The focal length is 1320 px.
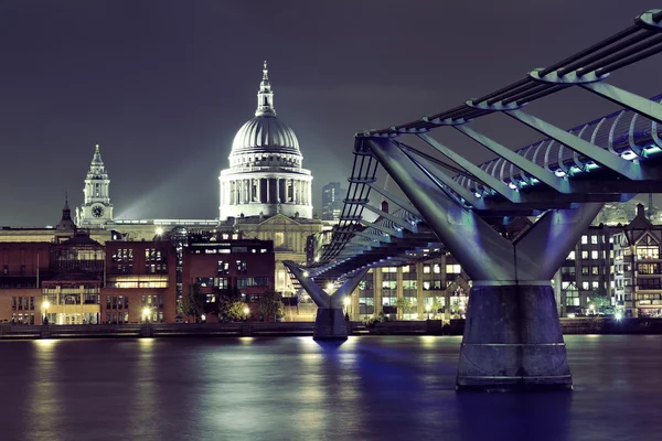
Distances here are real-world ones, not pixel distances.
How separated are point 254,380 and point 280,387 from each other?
578 centimetres

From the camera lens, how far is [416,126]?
53312 mm

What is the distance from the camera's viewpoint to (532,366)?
53469 mm

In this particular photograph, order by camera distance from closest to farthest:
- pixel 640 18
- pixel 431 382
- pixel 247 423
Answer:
pixel 640 18 → pixel 247 423 → pixel 431 382

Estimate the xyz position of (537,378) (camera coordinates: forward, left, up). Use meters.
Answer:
(53.25, -8.35, -6.39)

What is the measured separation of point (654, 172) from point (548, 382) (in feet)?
43.4

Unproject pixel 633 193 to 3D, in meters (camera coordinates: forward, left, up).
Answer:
(48.38, -11.10, 0.99)

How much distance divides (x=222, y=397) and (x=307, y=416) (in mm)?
11005

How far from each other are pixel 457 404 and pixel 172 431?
42.5 ft

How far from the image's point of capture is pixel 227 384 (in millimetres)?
74438

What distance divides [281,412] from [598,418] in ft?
43.6

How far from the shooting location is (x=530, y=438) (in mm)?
45750

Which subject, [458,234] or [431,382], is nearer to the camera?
[458,234]

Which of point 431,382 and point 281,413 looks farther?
point 431,382

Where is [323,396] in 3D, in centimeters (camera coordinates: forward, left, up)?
(6494, 35, -866)

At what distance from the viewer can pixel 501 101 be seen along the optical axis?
44531 mm

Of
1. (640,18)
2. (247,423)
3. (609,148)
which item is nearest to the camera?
(640,18)

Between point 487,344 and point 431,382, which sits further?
point 431,382

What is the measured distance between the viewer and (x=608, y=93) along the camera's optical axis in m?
37.5

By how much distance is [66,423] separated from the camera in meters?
53.0

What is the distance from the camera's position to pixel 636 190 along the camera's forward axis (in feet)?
155

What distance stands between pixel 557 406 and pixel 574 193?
9.56 m

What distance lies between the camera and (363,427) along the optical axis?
49844 mm
